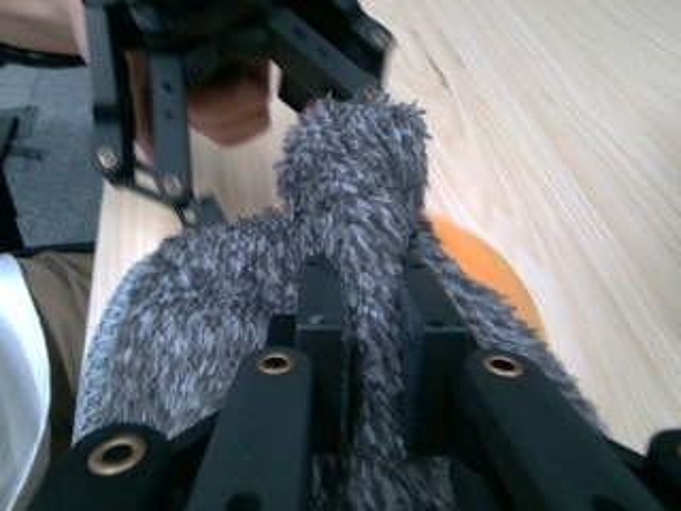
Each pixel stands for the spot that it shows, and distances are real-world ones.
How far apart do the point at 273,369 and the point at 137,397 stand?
0.120 feet

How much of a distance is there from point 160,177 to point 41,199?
118.8 centimetres

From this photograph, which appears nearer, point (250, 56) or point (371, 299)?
point (371, 299)

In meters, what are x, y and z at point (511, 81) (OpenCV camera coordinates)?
(0.144, -0.146, 0.396)

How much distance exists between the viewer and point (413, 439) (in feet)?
0.250

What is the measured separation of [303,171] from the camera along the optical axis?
0.107 metres

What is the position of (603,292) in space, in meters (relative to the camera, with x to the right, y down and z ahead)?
(0.151, 0.021, 0.273)

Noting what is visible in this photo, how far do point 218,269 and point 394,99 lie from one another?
304 millimetres

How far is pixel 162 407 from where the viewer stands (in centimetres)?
8.4

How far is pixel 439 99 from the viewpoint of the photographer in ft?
1.226

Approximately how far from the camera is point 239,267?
0.100 meters

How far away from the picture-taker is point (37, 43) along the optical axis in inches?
9.70

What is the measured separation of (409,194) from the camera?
0.379ft

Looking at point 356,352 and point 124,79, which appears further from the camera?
point 124,79

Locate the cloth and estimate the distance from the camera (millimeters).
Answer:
(205,309), 93 millimeters

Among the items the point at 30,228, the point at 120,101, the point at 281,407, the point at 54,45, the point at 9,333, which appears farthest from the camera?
the point at 30,228

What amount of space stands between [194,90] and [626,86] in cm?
38.0

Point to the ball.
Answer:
(494, 269)

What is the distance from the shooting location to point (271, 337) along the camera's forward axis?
7.9 centimetres
